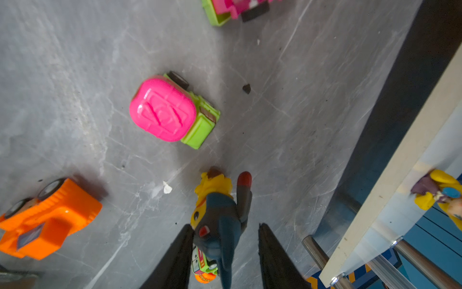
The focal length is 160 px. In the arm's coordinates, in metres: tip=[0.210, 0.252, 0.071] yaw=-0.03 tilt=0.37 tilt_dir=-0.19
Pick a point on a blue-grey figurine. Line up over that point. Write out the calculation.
Blue-grey figurine: pixel (217, 207)
Where the gripper would land: (216, 214)
Offset right in the image ≈ 0.003 m
Offset up in the image ≈ -0.002 m
Image right, in the arm's axes = (cos(yaw), sin(yaw)) = (cos(-0.03), sin(-0.03)) = (1.000, -0.030)
Image up, in the arm's axes = (-sin(yaw), cos(yaw)) = (0.030, 1.000)
Move = offset right · image right + offset up · image up = 0.003 · (1.000, -0.030) + (-0.002) · (0.030, 1.000) = (0.003, -0.002) m
New position = tip + move = (0.210, 0.252) + (0.003, -0.002) = (0.213, 0.250) m
Length of the move = √(0.003² + (-0.002)²) = 0.004 m
Lined up to begin with (within 0.02 m)? 0.004 < 0.02, so yes
